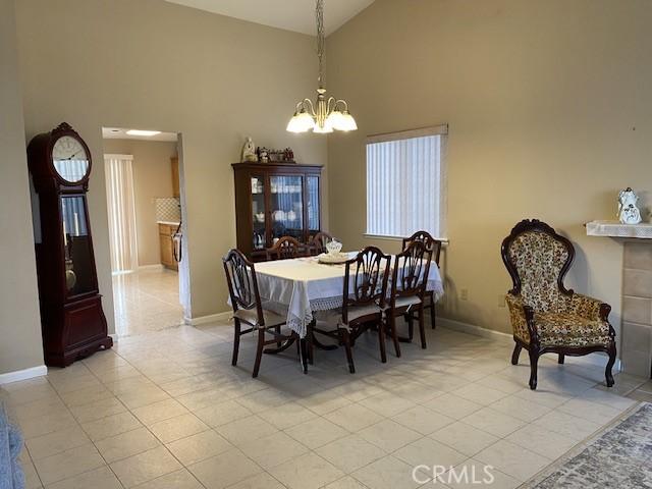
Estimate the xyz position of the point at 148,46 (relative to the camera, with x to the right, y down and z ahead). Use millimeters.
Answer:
(-1747, -1947, 4863)

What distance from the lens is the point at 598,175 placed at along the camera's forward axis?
12.7 feet

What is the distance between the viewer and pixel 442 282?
5.11 meters

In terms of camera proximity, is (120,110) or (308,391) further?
(120,110)

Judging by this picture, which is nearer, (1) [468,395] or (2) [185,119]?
(1) [468,395]

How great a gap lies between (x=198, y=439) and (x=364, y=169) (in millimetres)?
3845

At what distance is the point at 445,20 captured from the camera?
4840mm

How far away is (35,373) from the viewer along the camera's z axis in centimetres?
390

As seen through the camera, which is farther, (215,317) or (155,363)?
(215,317)

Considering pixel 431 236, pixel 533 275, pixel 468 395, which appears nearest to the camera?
pixel 468 395

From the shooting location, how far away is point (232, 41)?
17.9 ft

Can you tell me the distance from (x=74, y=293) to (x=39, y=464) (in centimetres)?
189

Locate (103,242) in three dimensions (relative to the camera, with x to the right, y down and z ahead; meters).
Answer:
(-2.10, -0.01, 4.68)

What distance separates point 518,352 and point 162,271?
685 cm

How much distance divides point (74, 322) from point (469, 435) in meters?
3.29

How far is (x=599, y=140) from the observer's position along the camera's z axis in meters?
3.86

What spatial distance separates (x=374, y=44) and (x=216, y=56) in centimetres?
176

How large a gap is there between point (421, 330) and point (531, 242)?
3.97 feet

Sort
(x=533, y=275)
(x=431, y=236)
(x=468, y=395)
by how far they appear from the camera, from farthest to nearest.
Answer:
(x=431, y=236)
(x=533, y=275)
(x=468, y=395)

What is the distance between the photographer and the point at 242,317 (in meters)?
4.02

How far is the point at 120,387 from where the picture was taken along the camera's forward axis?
3.70 m

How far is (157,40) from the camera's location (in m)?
4.91

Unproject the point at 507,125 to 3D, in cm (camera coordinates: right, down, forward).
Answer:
(163, -107, 444)
